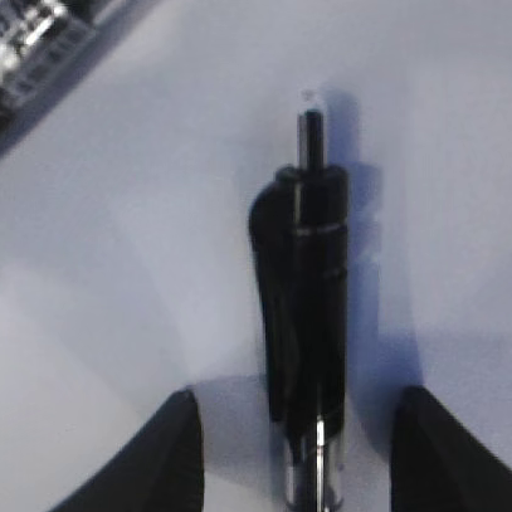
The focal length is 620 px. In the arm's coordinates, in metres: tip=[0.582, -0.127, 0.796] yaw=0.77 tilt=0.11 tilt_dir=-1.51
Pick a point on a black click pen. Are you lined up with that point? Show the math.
Black click pen: at (303, 378)
Spot straight below the gripper: (293, 408)
Error right in the picture ≈ 0.002 m
Error up in the picture ≈ 0.015 m
Picture right, in the arm's axes = (cos(yaw), sin(yaw)) = (cos(0.77), sin(0.77)) = (0.718, 0.696)
Picture up, in the arm's axes = (-sin(yaw), cos(yaw)) = (-0.696, 0.718)
Move = error right * picture right + error up * picture up = 0.002 * (0.718, 0.696) + 0.015 * (-0.696, 0.718) = (-0.009, 0.012) m
Goal = tip + move = (0.582, -0.127) + (-0.009, 0.012) = (0.573, -0.115) m
Distance to move = sqrt((-0.009)^2 + 0.012^2) = 0.015 m
Lined up (within 0.02 m)? 0.015 < 0.02, so yes
